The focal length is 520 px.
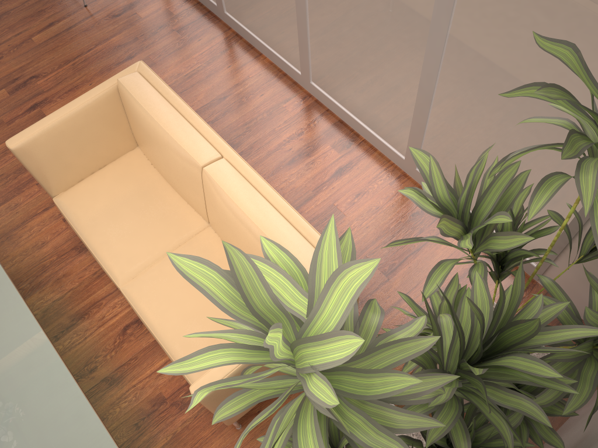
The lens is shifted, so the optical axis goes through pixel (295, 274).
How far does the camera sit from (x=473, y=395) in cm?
164

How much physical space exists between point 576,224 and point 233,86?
2.54 m

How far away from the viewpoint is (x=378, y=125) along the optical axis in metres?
3.27

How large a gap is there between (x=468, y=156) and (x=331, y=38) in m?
1.10

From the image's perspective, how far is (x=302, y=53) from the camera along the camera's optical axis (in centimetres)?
345

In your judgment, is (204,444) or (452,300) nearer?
(452,300)

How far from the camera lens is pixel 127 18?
13.9 feet

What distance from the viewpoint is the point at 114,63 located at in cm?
401

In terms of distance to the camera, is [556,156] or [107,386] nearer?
[556,156]

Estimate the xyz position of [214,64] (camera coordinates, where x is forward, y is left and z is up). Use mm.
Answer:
(3931, 618, 1600)

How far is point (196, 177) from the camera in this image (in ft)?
8.40

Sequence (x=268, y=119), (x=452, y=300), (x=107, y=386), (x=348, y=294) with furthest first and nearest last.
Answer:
1. (x=268, y=119)
2. (x=107, y=386)
3. (x=452, y=300)
4. (x=348, y=294)

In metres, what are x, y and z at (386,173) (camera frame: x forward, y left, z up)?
(3.38, -0.60, 0.66)

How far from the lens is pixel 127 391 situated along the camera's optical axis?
287 centimetres

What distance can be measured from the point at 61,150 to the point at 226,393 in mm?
1685

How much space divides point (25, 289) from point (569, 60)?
10.1ft

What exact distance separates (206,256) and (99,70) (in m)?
2.20

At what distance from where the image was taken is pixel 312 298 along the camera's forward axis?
41.0 inches

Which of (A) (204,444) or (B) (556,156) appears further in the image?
(A) (204,444)

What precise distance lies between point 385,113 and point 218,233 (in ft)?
4.20

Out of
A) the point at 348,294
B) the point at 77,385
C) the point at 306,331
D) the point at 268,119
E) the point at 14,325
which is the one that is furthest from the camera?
the point at 268,119

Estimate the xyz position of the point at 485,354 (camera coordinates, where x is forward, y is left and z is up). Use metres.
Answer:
(1.53, -0.56, -0.24)

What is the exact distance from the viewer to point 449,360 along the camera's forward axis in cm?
173
